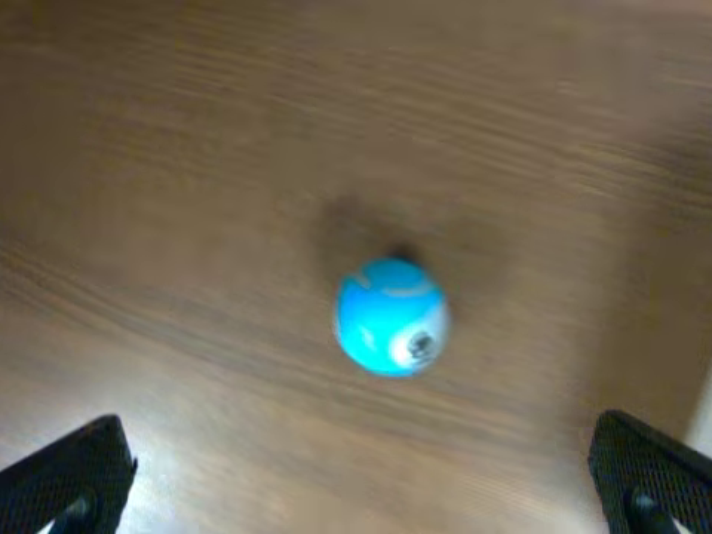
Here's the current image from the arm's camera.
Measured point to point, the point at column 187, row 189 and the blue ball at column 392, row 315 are 170 mm apart.
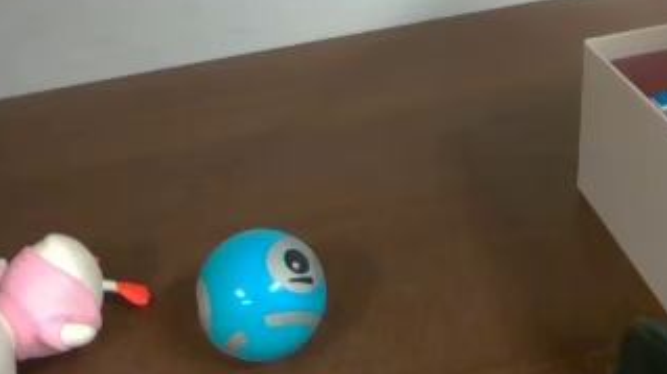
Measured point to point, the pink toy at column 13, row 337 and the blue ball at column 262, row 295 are 125 mm apart.
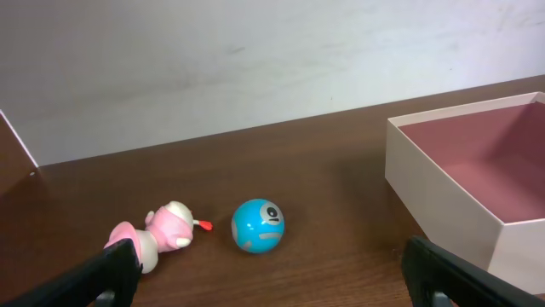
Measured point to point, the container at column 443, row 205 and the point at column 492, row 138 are 188 mm apart.
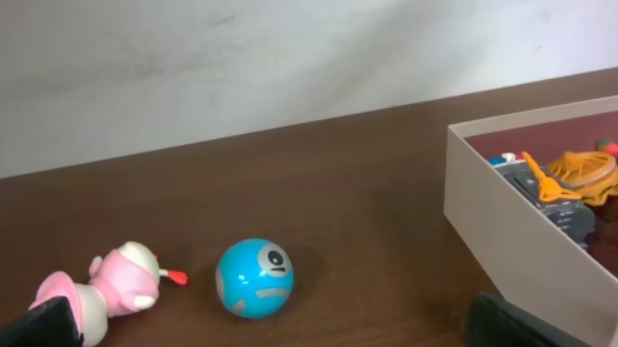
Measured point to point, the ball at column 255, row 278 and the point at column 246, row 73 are 375 mm apart.
